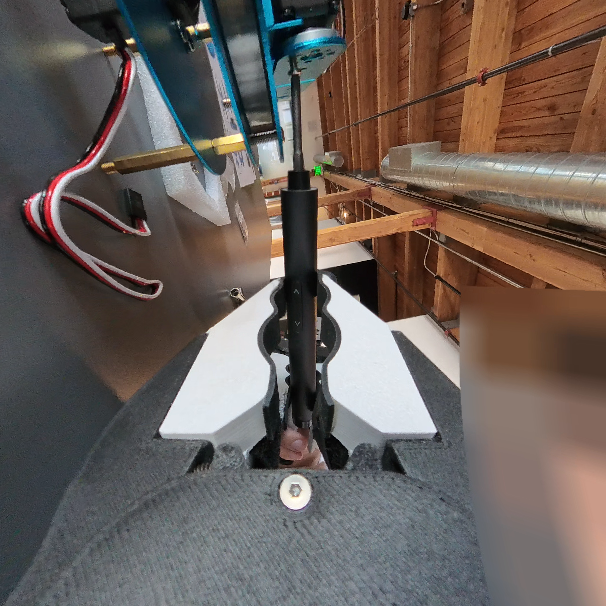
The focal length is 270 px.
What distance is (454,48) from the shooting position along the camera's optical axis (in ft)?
9.832

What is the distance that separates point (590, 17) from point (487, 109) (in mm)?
798

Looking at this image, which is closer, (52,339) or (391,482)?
(391,482)

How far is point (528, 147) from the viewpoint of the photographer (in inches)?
92.93

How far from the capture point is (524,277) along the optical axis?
2538 mm

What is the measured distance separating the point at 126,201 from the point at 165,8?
0.253ft

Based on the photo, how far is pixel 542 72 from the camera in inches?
83.64

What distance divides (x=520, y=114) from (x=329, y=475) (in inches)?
135.60

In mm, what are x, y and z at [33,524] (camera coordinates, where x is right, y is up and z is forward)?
(-65, -53, 65)

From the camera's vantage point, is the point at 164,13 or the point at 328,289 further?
the point at 328,289

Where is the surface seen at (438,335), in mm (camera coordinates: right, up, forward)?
(1701, -408, 3384)

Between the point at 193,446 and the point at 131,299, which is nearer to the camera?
the point at 193,446

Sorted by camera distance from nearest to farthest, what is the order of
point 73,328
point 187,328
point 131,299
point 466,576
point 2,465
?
point 466,576
point 2,465
point 73,328
point 131,299
point 187,328

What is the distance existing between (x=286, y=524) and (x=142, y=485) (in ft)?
0.102

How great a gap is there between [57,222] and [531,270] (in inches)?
97.37

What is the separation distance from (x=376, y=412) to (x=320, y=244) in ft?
10.106

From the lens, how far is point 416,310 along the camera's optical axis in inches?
178.23

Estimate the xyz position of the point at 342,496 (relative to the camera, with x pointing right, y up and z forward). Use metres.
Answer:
(0.007, -0.035, 0.049)

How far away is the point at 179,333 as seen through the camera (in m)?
0.156

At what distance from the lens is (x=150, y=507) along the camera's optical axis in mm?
48

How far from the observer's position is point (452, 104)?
3.204m

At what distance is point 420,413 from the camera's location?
6.8 centimetres

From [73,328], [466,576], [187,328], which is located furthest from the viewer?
[187,328]
